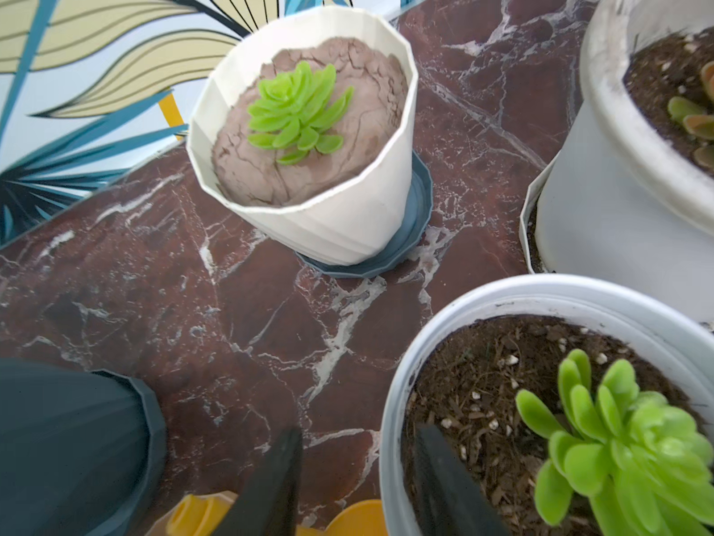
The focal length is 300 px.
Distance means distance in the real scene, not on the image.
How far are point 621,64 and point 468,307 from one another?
108mm

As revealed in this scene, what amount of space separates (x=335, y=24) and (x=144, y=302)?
29.3cm

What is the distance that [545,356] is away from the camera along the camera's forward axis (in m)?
0.139

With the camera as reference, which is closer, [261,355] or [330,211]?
[330,211]

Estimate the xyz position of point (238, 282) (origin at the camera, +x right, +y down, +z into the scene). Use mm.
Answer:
(-114, 13, 289)

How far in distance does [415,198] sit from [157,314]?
0.269 meters

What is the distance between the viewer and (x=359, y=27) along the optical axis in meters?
0.183

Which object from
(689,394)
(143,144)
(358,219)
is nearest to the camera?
(689,394)

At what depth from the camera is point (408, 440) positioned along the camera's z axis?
139 mm

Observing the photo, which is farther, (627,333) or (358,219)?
(358,219)

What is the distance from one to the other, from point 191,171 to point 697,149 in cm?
41.2

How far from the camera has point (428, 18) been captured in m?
0.341

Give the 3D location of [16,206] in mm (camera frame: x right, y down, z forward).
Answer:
(-428, -72, 379)

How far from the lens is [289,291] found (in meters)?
0.274

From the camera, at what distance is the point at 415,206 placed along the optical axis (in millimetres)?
256

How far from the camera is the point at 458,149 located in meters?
0.281

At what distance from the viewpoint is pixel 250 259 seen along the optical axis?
0.294 metres
